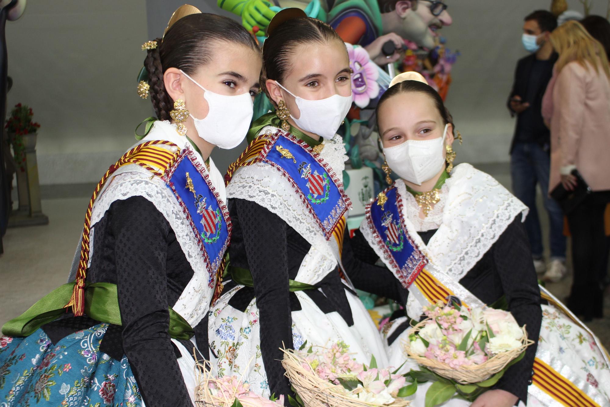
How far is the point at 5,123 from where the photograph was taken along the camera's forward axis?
8.05 ft

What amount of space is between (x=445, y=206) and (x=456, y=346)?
483 millimetres

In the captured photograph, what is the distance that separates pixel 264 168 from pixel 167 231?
362mm

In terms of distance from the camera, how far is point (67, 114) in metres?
6.84

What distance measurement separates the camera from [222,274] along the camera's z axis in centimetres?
152

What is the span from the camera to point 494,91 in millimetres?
8336

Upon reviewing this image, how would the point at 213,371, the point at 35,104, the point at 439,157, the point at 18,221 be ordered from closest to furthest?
the point at 213,371 → the point at 439,157 → the point at 18,221 → the point at 35,104

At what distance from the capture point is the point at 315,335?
1.42 m

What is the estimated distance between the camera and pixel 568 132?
337 centimetres

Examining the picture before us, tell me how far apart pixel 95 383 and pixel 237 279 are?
0.48 m

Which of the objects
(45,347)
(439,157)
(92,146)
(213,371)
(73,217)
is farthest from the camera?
(92,146)

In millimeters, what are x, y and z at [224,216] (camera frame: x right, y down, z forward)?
(-187, 31, 1344)

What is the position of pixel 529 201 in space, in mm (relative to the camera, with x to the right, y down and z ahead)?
(1561, -17, 4000)

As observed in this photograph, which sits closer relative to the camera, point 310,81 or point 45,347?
point 45,347

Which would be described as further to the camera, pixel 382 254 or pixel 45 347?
pixel 382 254

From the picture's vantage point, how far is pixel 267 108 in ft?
7.39

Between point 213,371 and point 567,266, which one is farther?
point 567,266

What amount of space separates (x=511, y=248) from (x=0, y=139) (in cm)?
174

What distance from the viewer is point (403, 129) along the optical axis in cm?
163

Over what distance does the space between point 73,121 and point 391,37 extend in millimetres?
5431

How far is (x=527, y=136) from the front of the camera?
3939 mm

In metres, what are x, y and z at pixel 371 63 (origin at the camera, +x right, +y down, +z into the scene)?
(0.29, -0.60, 2.49)

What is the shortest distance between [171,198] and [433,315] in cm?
67
